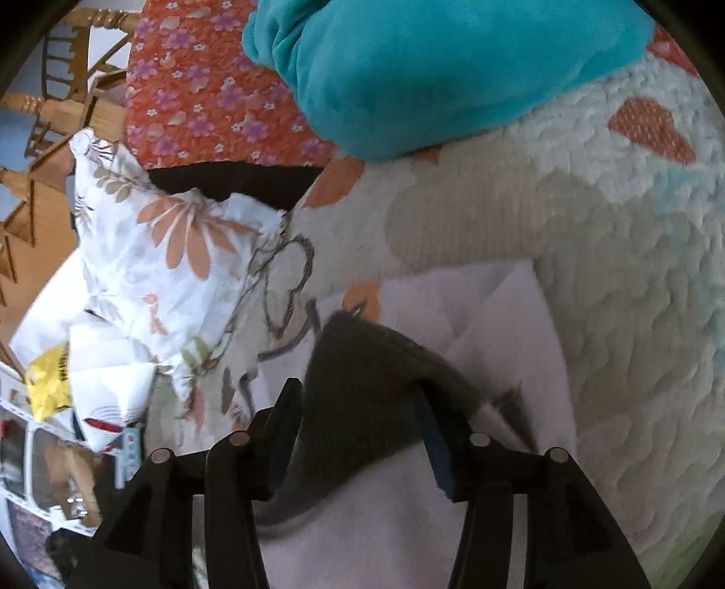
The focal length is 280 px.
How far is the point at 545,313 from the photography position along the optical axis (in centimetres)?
9.0

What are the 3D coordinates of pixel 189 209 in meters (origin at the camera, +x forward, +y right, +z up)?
(0.297, -0.220, 0.134)

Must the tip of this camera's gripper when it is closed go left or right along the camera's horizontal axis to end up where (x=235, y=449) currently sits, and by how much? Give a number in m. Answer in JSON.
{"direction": "left", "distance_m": 0.037}

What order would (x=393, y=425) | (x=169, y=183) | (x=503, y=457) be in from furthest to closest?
(x=169, y=183) > (x=393, y=425) > (x=503, y=457)

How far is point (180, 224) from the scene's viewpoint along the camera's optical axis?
0.288 m

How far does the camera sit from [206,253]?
31.4 cm

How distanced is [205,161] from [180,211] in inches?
3.12

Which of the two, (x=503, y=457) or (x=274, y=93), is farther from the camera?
(x=274, y=93)

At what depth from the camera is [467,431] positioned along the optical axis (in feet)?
0.254

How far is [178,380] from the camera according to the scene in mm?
456

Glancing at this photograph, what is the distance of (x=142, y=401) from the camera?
60.9 cm

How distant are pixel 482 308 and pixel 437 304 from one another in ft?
0.090

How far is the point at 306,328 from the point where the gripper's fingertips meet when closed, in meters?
0.098

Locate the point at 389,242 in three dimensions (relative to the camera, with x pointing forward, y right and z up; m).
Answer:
(0.184, 0.021, 0.047)

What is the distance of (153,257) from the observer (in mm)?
298

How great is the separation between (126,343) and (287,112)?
724 mm

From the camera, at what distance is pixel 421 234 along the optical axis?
0.541 feet

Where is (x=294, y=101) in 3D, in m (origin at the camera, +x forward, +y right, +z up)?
(0.266, -0.078, 0.260)

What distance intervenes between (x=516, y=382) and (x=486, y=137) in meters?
0.149

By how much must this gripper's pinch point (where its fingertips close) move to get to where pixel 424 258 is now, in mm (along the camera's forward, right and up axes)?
(29, 38, 68)

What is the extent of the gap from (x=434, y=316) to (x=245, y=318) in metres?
0.278

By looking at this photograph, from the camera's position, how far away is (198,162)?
0.295m

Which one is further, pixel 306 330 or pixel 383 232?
pixel 306 330

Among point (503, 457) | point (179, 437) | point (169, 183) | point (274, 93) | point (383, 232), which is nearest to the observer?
point (503, 457)

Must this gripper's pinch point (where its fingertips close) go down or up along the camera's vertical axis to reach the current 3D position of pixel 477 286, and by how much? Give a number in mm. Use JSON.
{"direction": "up", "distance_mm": 48}

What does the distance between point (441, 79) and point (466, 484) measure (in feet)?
0.587

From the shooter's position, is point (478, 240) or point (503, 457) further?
point (478, 240)
